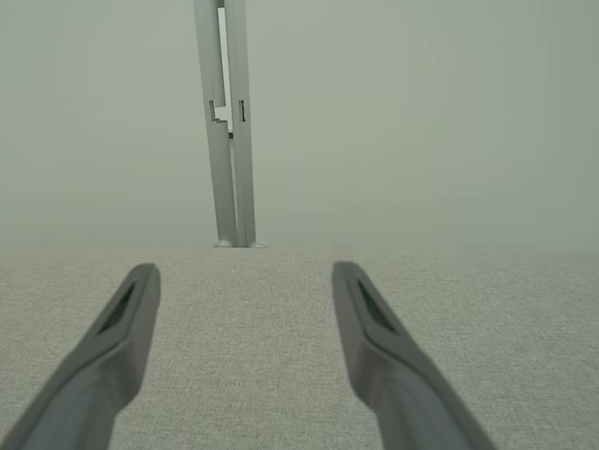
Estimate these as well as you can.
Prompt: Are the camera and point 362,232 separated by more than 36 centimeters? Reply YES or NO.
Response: YES.

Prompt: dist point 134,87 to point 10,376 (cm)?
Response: Estimated: 58.1 centimeters.

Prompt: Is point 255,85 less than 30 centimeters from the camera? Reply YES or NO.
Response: NO.

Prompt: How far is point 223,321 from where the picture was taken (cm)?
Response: That's 36.4 centimeters.

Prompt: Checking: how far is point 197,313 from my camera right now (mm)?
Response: Estimated at 374 millimeters.

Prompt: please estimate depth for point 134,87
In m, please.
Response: The depth is 0.747 meters.

